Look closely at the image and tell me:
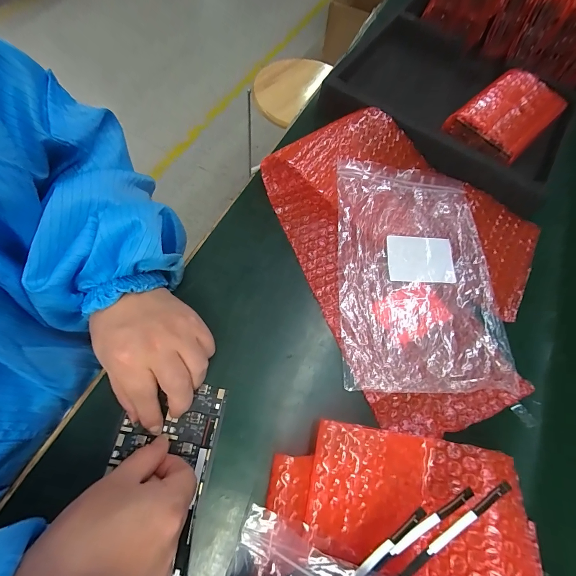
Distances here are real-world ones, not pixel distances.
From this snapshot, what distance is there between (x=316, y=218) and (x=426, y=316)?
5.89 inches

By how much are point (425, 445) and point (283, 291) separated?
0.173 meters

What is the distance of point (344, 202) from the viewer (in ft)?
1.036

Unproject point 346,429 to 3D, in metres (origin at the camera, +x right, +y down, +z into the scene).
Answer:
(0.043, 0.104, 0.220)

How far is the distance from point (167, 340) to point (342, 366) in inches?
5.79

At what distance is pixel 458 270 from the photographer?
1.010ft

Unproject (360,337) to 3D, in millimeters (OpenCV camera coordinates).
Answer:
(67, 46, 276)

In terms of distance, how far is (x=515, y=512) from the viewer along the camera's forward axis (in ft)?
0.672

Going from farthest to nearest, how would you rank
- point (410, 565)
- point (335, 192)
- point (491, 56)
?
point (491, 56) → point (335, 192) → point (410, 565)

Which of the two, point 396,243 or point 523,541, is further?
point 396,243

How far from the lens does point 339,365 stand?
265 millimetres

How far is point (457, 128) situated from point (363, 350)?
287mm

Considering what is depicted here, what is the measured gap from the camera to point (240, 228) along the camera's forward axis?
319mm

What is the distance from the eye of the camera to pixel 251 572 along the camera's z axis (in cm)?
19.1

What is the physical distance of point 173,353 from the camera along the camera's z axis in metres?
0.222

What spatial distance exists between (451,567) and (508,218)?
0.337 meters

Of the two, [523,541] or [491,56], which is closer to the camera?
[523,541]

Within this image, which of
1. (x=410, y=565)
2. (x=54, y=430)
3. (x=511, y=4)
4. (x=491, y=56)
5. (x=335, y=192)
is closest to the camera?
(x=410, y=565)

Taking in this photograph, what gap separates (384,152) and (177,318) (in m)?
0.287

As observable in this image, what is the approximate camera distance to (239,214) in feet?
1.070

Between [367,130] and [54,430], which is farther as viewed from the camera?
[367,130]

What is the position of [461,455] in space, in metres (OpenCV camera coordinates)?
(0.130, 0.126, 0.223)

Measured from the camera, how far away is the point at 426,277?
303 millimetres
